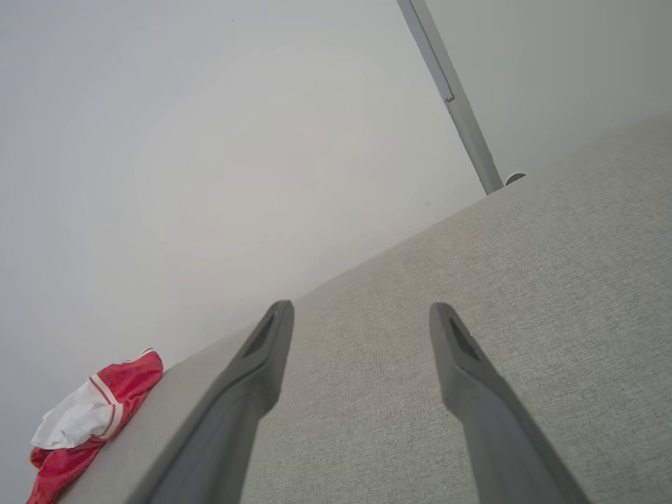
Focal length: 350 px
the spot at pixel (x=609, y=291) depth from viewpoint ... 0.221 meters
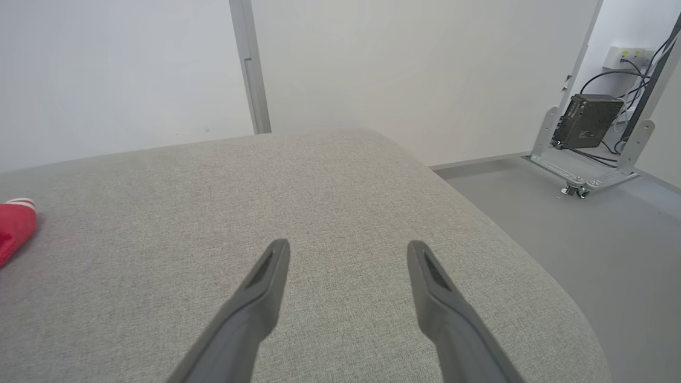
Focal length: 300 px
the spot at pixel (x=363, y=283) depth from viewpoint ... 0.240 meters
